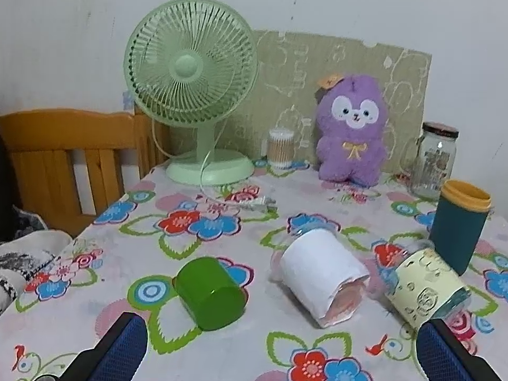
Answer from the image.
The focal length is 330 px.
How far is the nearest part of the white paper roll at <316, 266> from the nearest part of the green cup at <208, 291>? ~40 mm
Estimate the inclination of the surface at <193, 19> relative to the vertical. ~12°
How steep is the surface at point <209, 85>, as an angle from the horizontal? ~80°
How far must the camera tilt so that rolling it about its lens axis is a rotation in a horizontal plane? ~67°
